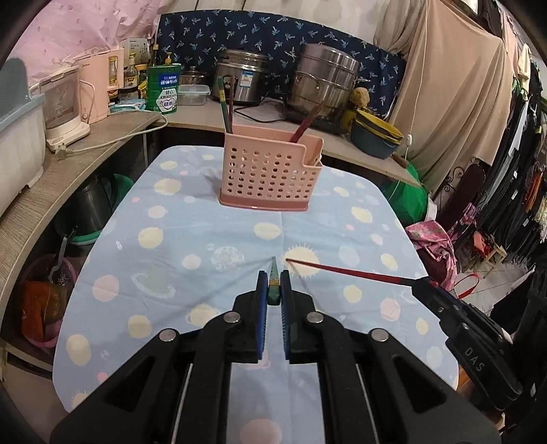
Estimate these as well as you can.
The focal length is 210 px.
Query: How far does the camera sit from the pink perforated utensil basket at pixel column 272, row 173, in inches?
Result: 14.3
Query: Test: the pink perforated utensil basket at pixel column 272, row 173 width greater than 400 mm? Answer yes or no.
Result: no
